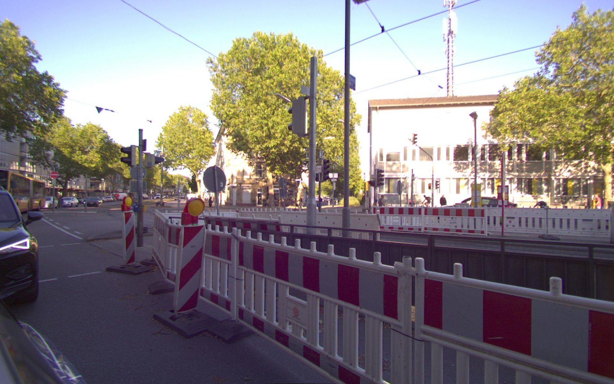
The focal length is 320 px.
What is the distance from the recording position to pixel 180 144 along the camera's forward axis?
5712 centimetres

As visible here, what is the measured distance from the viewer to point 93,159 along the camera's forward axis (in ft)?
214

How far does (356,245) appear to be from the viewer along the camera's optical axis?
997cm

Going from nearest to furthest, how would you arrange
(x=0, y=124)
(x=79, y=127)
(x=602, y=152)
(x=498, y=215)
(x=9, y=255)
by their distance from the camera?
(x=9, y=255), (x=498, y=215), (x=602, y=152), (x=0, y=124), (x=79, y=127)

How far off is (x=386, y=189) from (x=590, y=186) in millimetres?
21103

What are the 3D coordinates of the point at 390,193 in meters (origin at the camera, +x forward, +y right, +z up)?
(38.34, 10.67, -0.25)

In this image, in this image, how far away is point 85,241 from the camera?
34.5ft

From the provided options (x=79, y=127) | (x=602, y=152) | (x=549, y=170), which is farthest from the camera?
(x=79, y=127)

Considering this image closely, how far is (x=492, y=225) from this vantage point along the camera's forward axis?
39.8ft

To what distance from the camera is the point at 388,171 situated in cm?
3795

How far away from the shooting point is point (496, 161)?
35.8 metres

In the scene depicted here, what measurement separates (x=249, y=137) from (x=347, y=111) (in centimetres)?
3197

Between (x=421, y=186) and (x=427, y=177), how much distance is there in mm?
1353

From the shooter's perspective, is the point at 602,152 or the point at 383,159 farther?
the point at 383,159

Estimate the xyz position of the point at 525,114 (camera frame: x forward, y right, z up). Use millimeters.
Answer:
(26713, 18662, 6242)

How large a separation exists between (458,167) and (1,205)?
1534 inches

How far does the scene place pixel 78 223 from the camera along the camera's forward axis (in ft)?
58.5

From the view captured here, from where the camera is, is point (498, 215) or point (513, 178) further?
point (513, 178)

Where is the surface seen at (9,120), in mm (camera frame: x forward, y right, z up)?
(39910, -36612, 8508)

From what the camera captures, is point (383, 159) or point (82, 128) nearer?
point (383, 159)

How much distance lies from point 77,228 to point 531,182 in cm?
4163

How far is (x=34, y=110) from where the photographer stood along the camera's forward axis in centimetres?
4037

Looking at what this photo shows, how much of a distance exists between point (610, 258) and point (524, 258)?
80.9 inches
